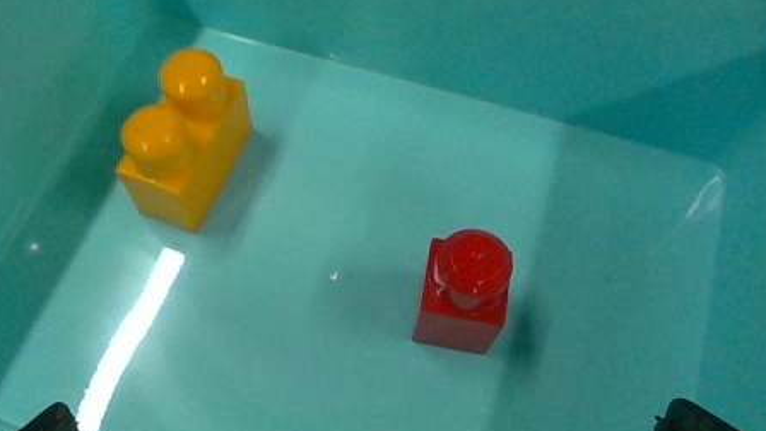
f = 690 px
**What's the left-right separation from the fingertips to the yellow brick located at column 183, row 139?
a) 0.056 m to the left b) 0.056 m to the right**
a

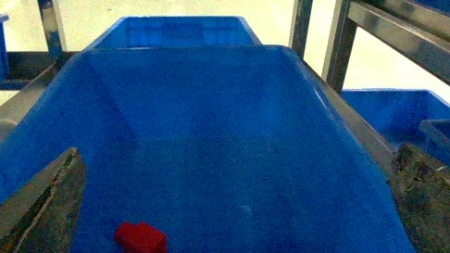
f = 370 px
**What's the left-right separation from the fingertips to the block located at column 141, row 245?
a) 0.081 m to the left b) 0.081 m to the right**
a

